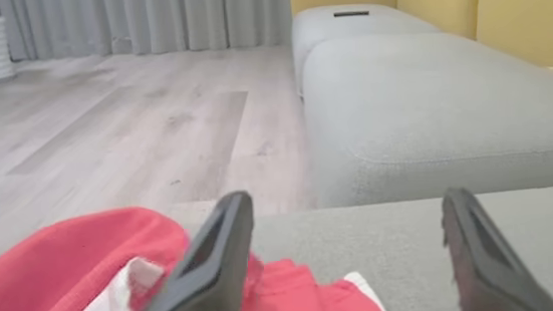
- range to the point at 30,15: 374.1 centimetres
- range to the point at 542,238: 38.5 centimetres
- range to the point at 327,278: 37.3 centimetres
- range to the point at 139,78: 298.6 centimetres
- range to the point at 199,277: 8.0 centimetres
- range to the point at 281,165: 156.8 centimetres
